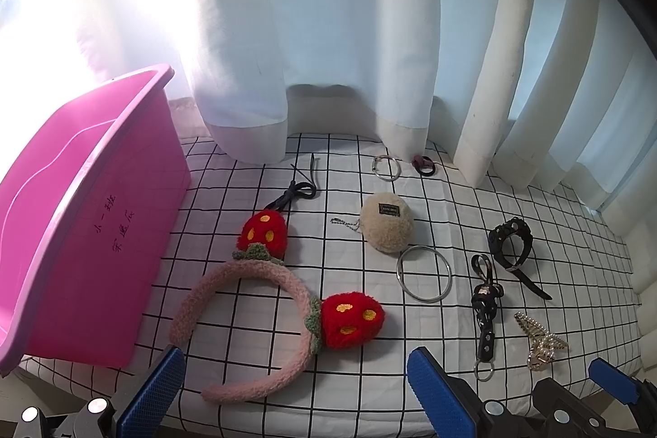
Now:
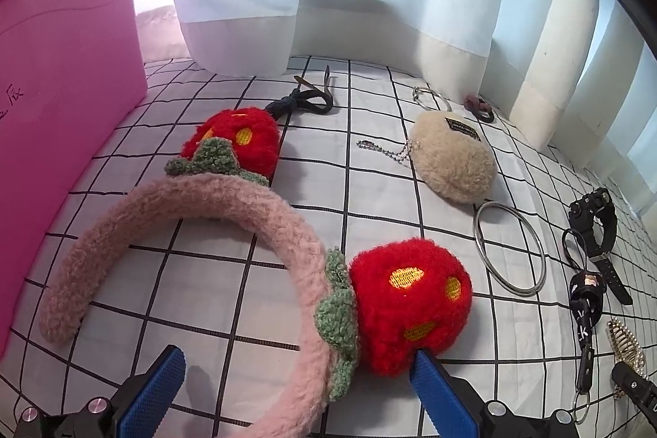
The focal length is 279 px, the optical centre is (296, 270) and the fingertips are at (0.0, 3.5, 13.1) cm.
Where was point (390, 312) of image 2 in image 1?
[336, 322]
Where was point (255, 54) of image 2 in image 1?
[262, 148]
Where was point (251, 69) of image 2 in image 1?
[261, 158]
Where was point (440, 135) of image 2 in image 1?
[373, 219]
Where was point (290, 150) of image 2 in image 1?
[293, 230]
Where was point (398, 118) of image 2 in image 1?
[358, 193]
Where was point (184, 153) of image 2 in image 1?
[240, 246]
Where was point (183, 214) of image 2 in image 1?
[242, 276]
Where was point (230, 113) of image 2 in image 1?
[259, 217]
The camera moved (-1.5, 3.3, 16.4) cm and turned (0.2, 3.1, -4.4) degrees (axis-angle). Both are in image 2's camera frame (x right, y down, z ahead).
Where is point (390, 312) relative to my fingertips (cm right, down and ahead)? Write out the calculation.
Same point in image 1: (336, 322)
Lens distortion: small
Corrected for the turn = (336, 322) rotated by (-0.2, -3.1, 4.4) degrees = (317, 325)
Shift in x = 317 - 390 = -73 px
Pixels from centre = 317 - 296 = 21 px
Depth = (focal length * move right - pixels from centre * move ahead) / shift = (279 * (-1.5) - 21 * 16.4) / (-73) = (-418.5 - 344.4) / (-73) = -762.9 / (-73) = 10.5 cm
Right of the camera ~ 3.7 cm
Down from the camera ~ 1.7 cm
Offset = (right, down, depth) - fingertips = (3.7, 1.7, 10.5) - (0.0, 3.5, 13.1) = (3.7, -1.8, -2.6) cm
Between the fingers? no
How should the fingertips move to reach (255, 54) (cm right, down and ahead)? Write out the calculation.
Same point in image 1: (262, 148)
Lens distortion: too large to triangulate
Depth ~ 20.8 cm
Right of the camera ~ -4.0 cm
Down from the camera ~ -20.9 cm
Offset = (right, down, depth) - fingertips = (-4.0, -20.9, 20.8) - (0.0, 3.5, 13.1) = (-4.0, -24.4, 7.7) cm
Between the fingers? no
